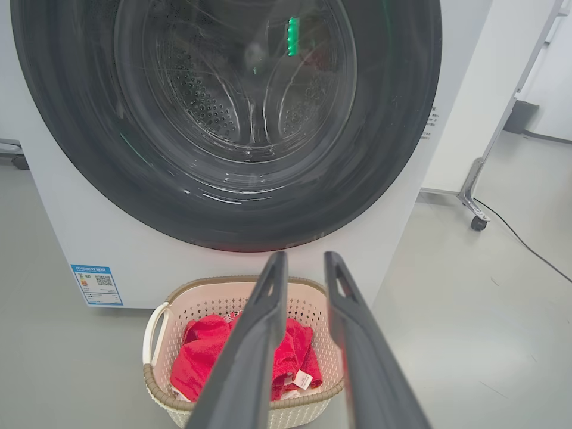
1. How far from the camera would you say point <62, 198> is (cm)?
The camera is separated from point <62, 198> by 40.6 centimetres.
2. What distance separates point <20, 410> from the camera (cm)?
Point <20, 410> has a depth from the camera of 39.5 centimetres.
3. Estimate the depth separation of point <62, 204> relative to point <5, 59>. Answer in cm.
The depth of point <62, 204> exceeds that of point <5, 59> by 11.3 centimetres.
4. Roughly how far is point <62, 198> from point <5, 59> in the actual scene (cm)?
Point <62, 198> and point <5, 59> sit about 17.7 centimetres from each other.
5. I'd like the distance from the camera to point <151, 215>. Answer in cm.
Along the camera's viewing axis, point <151, 215> is 37.2 centimetres out.
6. What distance separates point <64, 179> from the camera (cm)?
Point <64, 179> appears at a camera distance of 38.8 centimetres.
7. Point <151, 215> is how far from point <20, 410> (cm)?
The segment joining point <20, 410> and point <151, 215> has a length of 33.0 centimetres.
8. Please tell me the depth of point <178, 199> as seen from the camera. Answer in cm.
Seen from the camera, point <178, 199> lies at a depth of 37.2 centimetres.
